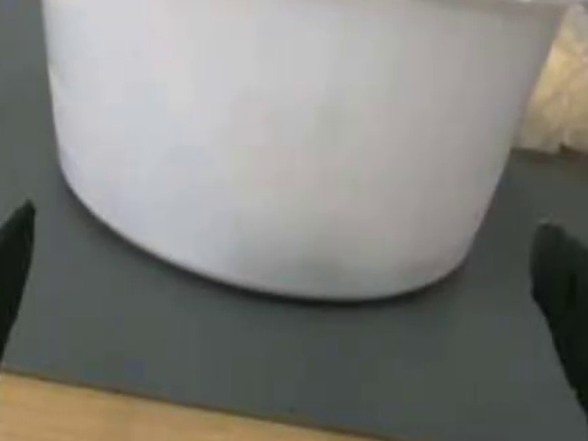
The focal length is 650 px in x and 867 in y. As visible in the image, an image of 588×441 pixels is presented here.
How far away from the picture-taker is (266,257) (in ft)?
0.722

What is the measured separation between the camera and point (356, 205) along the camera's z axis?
216mm

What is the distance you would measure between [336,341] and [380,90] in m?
0.063

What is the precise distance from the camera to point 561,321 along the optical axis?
0.411 ft

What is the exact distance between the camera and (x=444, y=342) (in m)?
0.229

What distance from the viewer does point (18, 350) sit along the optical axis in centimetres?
17.9

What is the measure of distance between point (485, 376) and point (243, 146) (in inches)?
3.83

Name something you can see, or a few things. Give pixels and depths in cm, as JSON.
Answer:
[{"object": "bowl", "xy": [286, 108], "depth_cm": 19.5}]

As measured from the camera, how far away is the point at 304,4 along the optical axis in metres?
0.181

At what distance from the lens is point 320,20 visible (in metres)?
0.183

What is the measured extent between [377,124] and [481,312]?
0.081 metres

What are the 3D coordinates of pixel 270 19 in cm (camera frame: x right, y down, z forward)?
(-0.7, -4.2, 18.2)

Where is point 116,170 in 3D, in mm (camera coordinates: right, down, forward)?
(-60, -13, 216)

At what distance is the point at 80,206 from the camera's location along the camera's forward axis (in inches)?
9.96

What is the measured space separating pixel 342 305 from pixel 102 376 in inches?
3.59

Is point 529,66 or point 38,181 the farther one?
point 38,181

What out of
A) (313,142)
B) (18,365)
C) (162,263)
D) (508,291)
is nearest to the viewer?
(18,365)

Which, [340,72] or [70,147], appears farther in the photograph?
[70,147]
